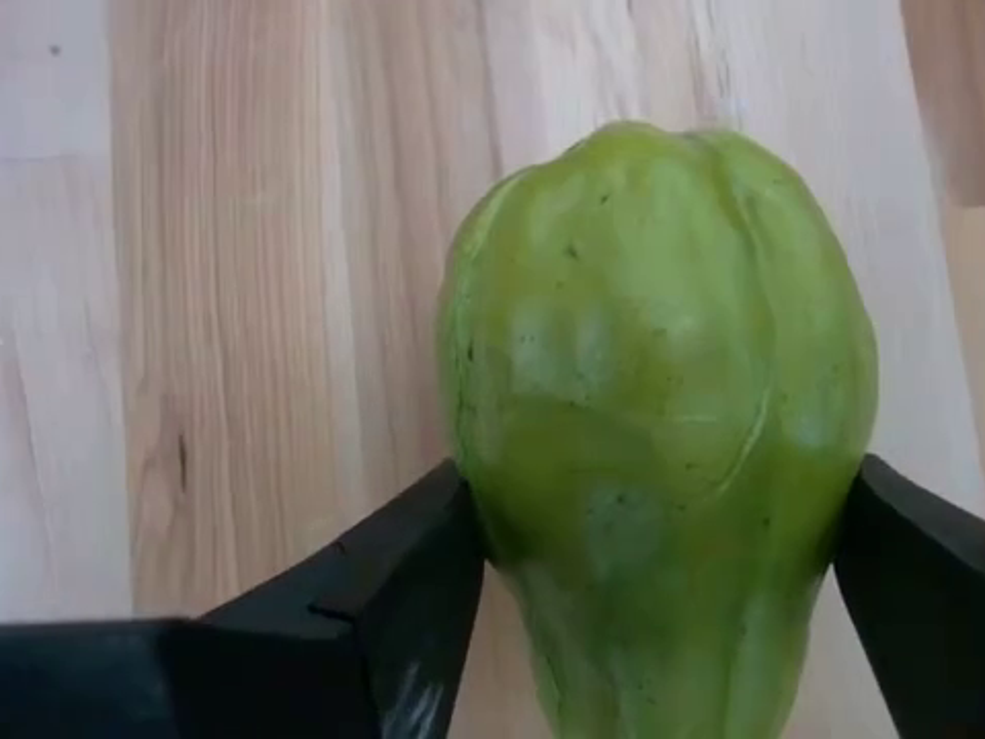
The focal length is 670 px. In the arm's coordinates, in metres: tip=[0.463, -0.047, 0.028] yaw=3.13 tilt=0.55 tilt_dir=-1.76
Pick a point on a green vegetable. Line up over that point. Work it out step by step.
Green vegetable: pixel (657, 391)
Going straight down, the gripper lands at: (658, 491)
Error right in the image ≈ -0.005 m
Error up in the image ≈ 0.012 m
Image right, in the arm's axes = (cos(yaw), sin(yaw)) = (cos(3.13), sin(3.13)) = (-1.000, 0.012)
Image up, in the arm's axes = (-sin(yaw), cos(yaw)) = (-0.012, -1.000)
Move = error right × image right + error up × image up = -0.005 × (-1.000, 0.012) + 0.012 × (-0.012, -1.000) = (0.005, -0.012) m
New position = tip + move = (0.463, -0.047) + (0.005, -0.012) = (0.468, -0.059) m
Distance to move = √(0.005² + (-0.012)²) = 0.013 m
Lined up before moving (within 0.02 m)? 0.013 < 0.02, so yes
